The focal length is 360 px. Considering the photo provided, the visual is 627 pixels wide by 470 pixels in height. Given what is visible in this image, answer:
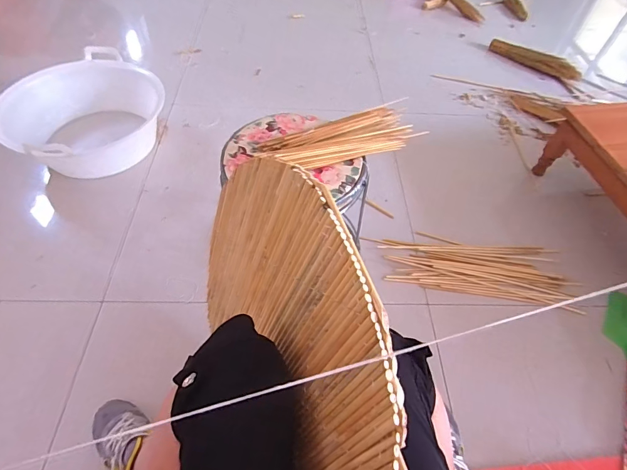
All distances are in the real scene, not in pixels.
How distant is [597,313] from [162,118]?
141.4 cm

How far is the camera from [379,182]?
43.71 inches

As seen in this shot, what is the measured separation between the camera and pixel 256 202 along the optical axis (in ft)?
1.73

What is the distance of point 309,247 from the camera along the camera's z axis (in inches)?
16.20

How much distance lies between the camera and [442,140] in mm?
1283

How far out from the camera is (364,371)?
337 mm

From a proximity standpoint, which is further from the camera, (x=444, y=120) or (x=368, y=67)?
(x=368, y=67)

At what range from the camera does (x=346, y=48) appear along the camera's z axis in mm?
1630

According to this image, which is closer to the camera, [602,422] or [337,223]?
[337,223]

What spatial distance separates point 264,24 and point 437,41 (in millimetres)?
823

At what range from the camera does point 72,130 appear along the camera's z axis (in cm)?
120.9

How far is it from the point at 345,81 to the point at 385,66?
215 millimetres

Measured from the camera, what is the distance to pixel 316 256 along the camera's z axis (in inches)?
15.68

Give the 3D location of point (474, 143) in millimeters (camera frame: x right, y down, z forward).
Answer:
(570, -324, 1280)

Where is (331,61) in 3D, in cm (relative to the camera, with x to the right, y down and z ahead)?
(7.7, -75.2, 156.8)

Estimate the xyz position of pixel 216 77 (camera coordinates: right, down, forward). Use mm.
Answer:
(-394, -641, 1475)

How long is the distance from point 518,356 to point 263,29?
164.7 centimetres

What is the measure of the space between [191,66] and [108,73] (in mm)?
361

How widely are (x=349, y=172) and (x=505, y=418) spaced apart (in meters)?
0.62

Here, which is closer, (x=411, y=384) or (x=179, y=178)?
(x=411, y=384)

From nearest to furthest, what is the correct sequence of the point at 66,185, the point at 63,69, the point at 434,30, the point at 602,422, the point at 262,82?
the point at 602,422, the point at 66,185, the point at 63,69, the point at 262,82, the point at 434,30

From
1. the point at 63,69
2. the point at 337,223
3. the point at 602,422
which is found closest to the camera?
the point at 337,223

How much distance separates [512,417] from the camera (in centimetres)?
77.8
